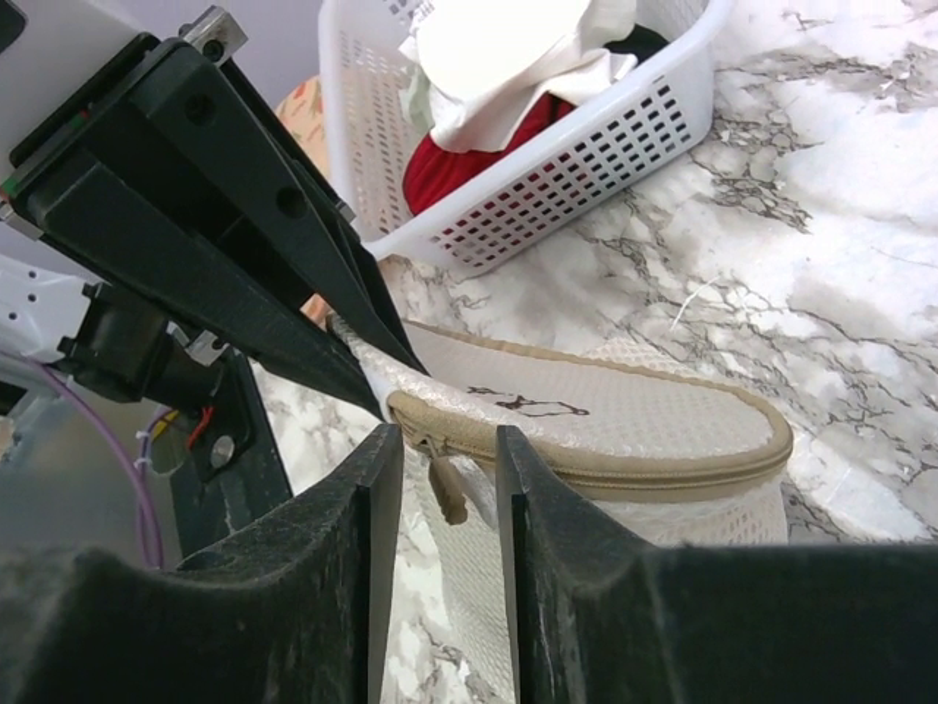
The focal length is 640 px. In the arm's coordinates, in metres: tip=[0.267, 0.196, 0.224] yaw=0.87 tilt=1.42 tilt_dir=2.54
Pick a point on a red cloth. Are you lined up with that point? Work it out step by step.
Red cloth: at (441, 169)
Where the gripper would land if lowered vertically: (702, 574)
Offset right in the picture ≈ -0.111 m
Offset up in the picture ≈ 0.274 m
Picture right, in the arm's axes = (cos(yaw), sin(yaw)) = (cos(0.87), sin(0.87)) = (0.645, 0.764)
Picture up, in the arm's axes = (-sin(yaw), cos(yaw)) = (-0.764, 0.645)
Move = offset right × picture right + offset up × picture up = -0.111 × (0.645, 0.764) + 0.274 × (-0.764, 0.645) = (-0.281, 0.092) m
New position = tip + move = (0.267, 0.196) + (-0.281, 0.092) = (-0.014, 0.288) m
Length of the move = √((-0.281)² + 0.092²) = 0.296 m
Lined up (within 0.02 m)? 0.296 ≥ 0.02, so no
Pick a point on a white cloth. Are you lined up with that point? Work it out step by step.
White cloth: at (503, 52)
Where the gripper would land if lowered vertically: (702, 574)
Offset right in the picture ≈ -0.039 m
Offset up in the picture ≈ 0.308 m
Picture right, in the arm's axes = (cos(yaw), sin(yaw)) = (cos(0.87), sin(0.87)) = (0.645, 0.764)
Picture up, in the arm's axes = (-sin(yaw), cos(yaw)) = (-0.764, 0.645)
Move = offset right × picture right + offset up × picture up = -0.039 × (0.645, 0.764) + 0.308 × (-0.764, 0.645) = (-0.260, 0.169) m
New position = tip + move = (0.267, 0.196) + (-0.260, 0.169) = (0.007, 0.365) m
Length of the move = √((-0.260)² + 0.169²) = 0.310 m
Lined up (within 0.02 m)? 0.310 ≥ 0.02, so no
